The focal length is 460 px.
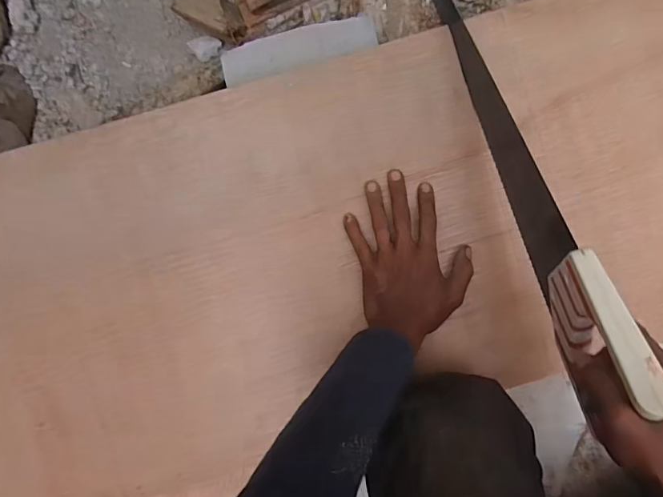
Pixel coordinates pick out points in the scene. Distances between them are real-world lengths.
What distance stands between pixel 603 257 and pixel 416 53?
305 mm

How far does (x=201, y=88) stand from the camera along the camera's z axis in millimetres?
676

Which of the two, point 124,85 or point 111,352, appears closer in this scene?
point 111,352

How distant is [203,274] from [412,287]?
0.755 feet

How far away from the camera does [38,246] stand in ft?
1.737

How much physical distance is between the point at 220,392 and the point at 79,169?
0.284 metres

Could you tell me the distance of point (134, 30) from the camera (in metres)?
0.718

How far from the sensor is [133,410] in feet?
1.746

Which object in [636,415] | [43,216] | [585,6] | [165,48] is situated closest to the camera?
[636,415]

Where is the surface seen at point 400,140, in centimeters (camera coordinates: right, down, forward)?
(7.8, -12.0, 49.6)

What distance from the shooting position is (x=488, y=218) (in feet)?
1.607

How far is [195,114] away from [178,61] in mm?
238

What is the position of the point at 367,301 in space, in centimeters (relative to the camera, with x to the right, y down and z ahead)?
(4.1, 5.6, 49.0)

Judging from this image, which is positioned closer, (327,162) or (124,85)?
(327,162)

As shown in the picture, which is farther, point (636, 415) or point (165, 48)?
point (165, 48)

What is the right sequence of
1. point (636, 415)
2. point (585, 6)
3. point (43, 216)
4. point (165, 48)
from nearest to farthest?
point (636, 415) → point (585, 6) → point (43, 216) → point (165, 48)

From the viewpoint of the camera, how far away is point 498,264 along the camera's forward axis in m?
0.493

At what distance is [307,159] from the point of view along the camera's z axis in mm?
512

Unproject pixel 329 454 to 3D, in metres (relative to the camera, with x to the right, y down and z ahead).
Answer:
(0.000, 0.139, 0.318)

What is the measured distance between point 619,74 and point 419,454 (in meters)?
0.446

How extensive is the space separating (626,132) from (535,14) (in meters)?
0.164

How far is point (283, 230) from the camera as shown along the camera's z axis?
0.515 meters

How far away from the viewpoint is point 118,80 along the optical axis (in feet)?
2.372
